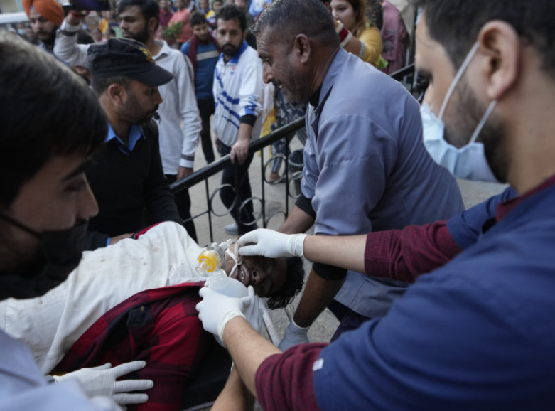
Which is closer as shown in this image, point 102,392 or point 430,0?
point 430,0

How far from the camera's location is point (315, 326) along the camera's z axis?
273 cm

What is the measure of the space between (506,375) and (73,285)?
167cm

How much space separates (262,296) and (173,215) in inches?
31.6

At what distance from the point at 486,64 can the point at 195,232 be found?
9.74 feet

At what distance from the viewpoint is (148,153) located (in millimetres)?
2479

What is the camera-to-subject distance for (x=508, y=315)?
2.10 feet

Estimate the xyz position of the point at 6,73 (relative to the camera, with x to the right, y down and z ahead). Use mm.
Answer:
(-509, -247, 672)

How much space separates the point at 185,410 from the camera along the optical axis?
1718mm

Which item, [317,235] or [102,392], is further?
[317,235]

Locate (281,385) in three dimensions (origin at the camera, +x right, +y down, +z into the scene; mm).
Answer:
(5, 418, 927)

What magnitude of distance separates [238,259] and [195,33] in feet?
11.6

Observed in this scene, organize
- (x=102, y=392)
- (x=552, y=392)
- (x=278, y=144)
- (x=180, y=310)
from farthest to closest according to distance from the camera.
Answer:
(x=278, y=144) > (x=180, y=310) > (x=102, y=392) > (x=552, y=392)

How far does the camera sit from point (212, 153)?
500 centimetres

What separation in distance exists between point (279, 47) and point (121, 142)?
3.70 feet

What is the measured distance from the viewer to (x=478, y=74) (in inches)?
32.6

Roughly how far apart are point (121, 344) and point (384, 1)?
6584 mm

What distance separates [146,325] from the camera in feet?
5.42

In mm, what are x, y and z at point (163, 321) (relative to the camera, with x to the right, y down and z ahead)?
(-500, 502, 1666)

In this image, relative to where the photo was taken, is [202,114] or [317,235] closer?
[317,235]

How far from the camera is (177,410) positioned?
1.54 metres

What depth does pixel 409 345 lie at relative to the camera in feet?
2.32

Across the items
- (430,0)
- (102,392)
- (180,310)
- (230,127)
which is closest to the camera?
(430,0)
